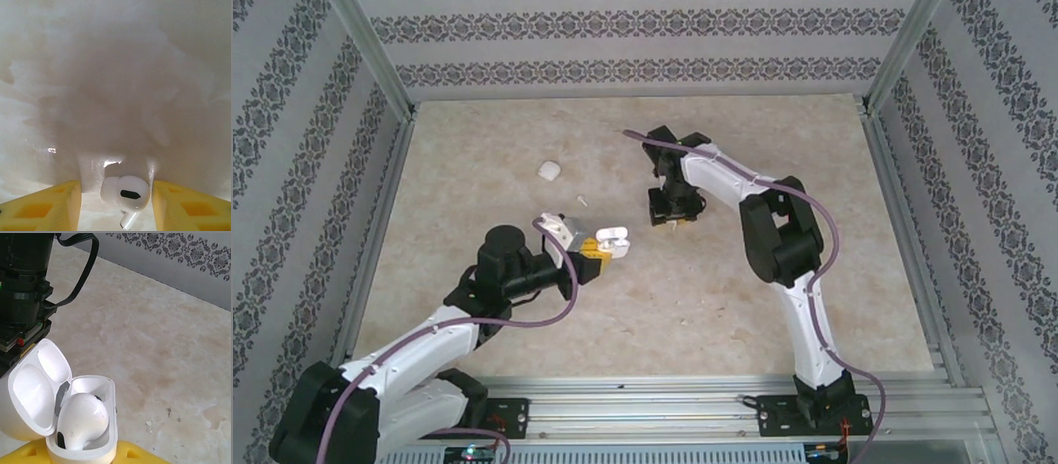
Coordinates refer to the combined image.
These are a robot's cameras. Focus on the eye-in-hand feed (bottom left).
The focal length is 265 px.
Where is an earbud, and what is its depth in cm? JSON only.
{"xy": [83, 419], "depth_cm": 7.6}
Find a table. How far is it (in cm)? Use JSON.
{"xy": [191, 366], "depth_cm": 42.2}
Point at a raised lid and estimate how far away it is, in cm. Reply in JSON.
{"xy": [27, 395], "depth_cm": 8.1}
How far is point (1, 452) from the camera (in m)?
0.263
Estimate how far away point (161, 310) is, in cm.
54.1
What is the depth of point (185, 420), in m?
0.336
